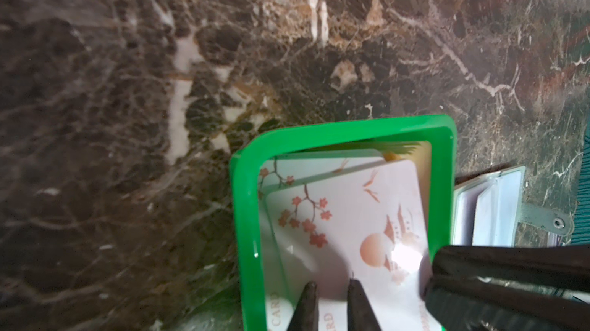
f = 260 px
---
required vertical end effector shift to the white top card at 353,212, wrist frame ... up by 2.6 centimeters
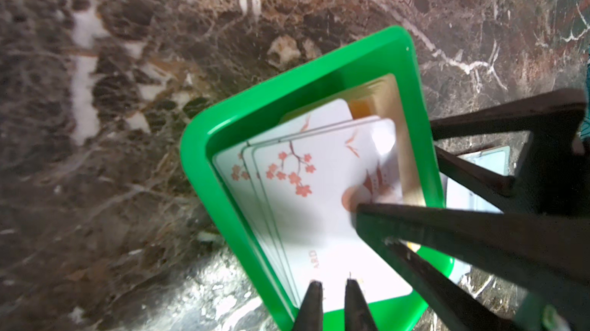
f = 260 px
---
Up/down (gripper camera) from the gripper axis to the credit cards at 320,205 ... up
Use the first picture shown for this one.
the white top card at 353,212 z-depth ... 9.4 centimeters
